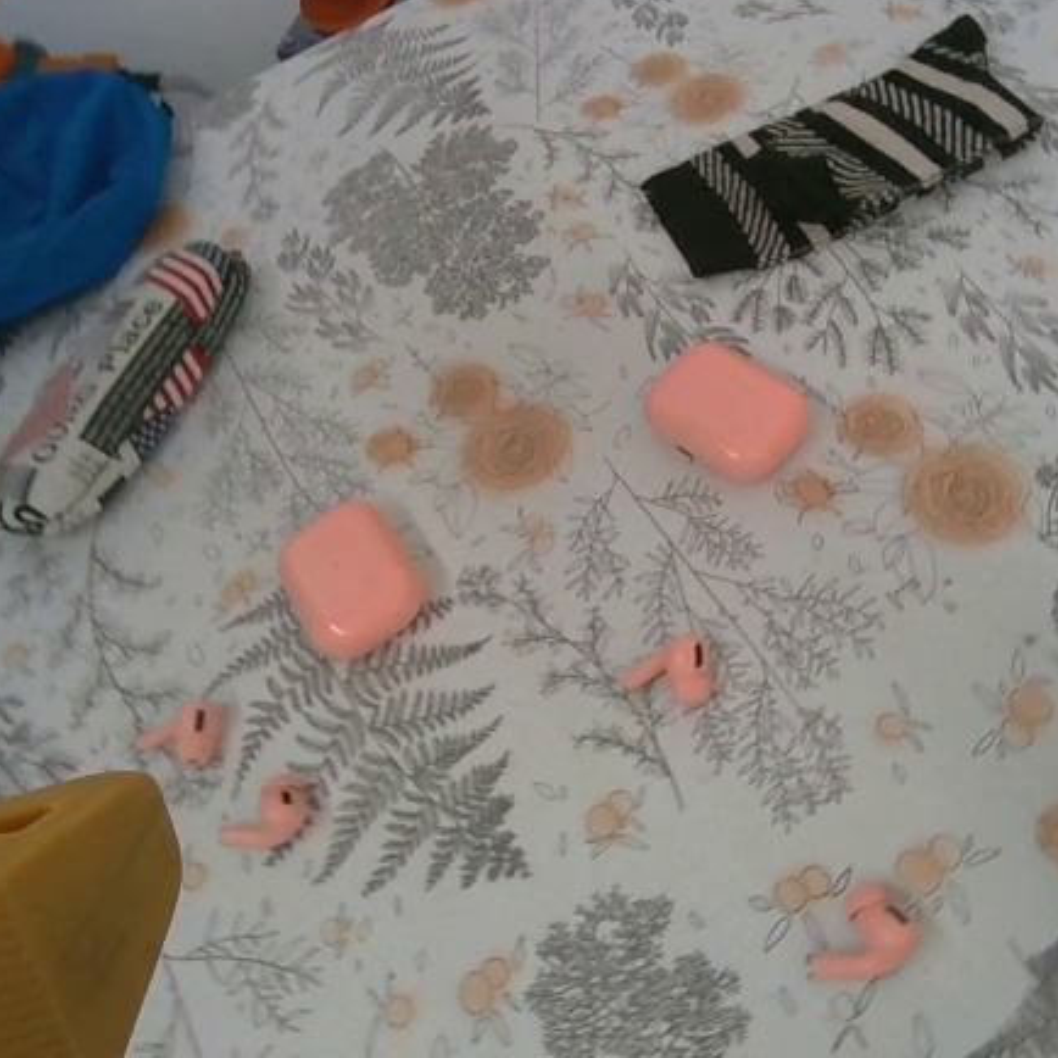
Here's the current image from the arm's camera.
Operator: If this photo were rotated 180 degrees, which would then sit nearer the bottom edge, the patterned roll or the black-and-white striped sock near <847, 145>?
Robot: The black-and-white striped sock.
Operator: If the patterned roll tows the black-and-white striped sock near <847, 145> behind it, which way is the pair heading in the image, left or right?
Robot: Left.
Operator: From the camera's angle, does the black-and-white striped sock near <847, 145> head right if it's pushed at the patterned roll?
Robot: No.
